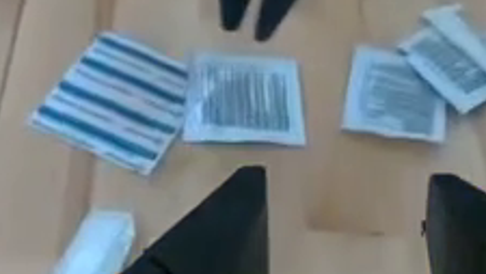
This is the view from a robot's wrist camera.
From the viewpoint of someone looking out from the camera, is the blue-and-white striped packet at (111, 108) on their right or left?

Left

Seen from the camera, in which direction would pushing the blue-and-white striped packet at (111, 108) sideways never bring it nearer to the white wipe packet at (247, 87): right or left?

Left

